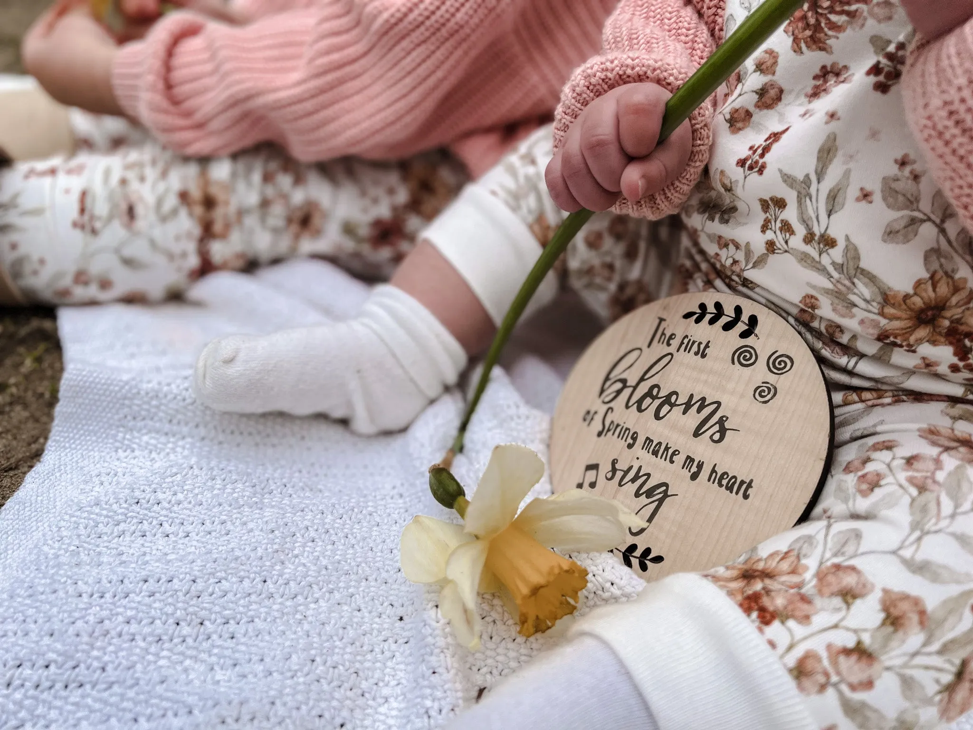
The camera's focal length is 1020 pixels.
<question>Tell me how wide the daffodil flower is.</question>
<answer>roughly 0.069 meters</answer>
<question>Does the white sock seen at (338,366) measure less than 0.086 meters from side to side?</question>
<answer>yes</answer>
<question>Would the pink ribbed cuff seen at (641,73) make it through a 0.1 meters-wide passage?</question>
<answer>yes</answer>
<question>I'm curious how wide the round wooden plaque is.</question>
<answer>roughly 0.099 meters</answer>
